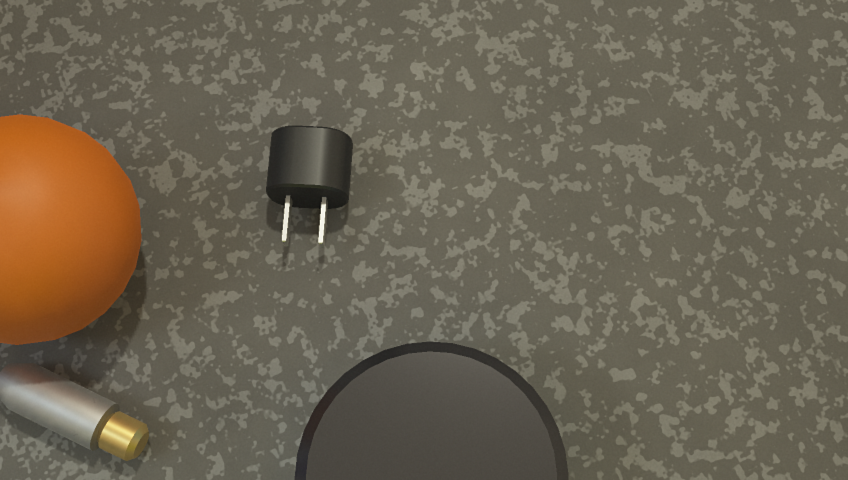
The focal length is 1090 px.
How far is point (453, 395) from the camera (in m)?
0.340
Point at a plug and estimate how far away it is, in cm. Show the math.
Pixel: (71, 410)
Endpoints: (60, 434), (83, 387)
Apparent span = √((83 - 60)² + (434 - 387)²) = 52 px
True span ≈ 1.7 cm
Distance from the camera = focal length · true span / apparent span = 1090 · 1.7 / 52 = 35.6 cm
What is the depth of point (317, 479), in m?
0.333
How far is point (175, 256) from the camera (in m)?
0.390
